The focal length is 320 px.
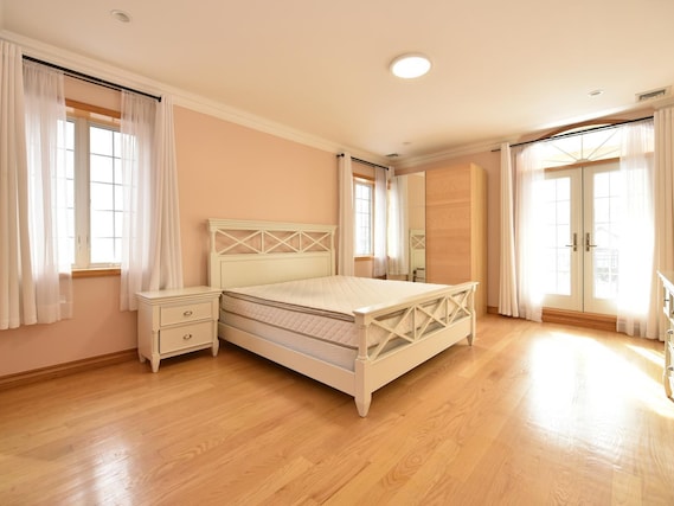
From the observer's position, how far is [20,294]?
2537mm

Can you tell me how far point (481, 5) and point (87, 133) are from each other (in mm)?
3388

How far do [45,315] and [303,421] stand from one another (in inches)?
89.6

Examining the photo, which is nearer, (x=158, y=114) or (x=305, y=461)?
(x=305, y=461)

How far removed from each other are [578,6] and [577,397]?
2.72m

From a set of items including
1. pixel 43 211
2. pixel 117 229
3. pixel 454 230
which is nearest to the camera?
pixel 43 211

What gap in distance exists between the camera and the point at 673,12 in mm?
2062

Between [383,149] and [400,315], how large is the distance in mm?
3697

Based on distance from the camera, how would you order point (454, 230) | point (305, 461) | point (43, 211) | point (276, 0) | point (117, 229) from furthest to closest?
point (454, 230) → point (117, 229) → point (43, 211) → point (276, 0) → point (305, 461)

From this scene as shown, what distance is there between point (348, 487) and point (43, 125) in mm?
3405

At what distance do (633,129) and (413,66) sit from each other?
9.60 feet

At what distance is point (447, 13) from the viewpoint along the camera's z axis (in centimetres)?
215

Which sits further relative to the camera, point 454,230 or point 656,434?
point 454,230

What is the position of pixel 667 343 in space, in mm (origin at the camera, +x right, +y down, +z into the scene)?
(2336, 635, 2116)

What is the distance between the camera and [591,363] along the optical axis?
2851 mm

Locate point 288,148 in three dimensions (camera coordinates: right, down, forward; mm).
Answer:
(-664, -1458, 4442)

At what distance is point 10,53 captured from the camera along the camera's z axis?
246 cm

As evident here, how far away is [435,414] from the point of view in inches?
81.5

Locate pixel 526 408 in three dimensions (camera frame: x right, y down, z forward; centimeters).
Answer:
(131, 106, 210)

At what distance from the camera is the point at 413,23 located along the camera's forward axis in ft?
7.39

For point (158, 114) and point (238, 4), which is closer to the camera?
point (238, 4)

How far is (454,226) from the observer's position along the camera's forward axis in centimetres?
474

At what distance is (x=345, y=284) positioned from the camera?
148 inches
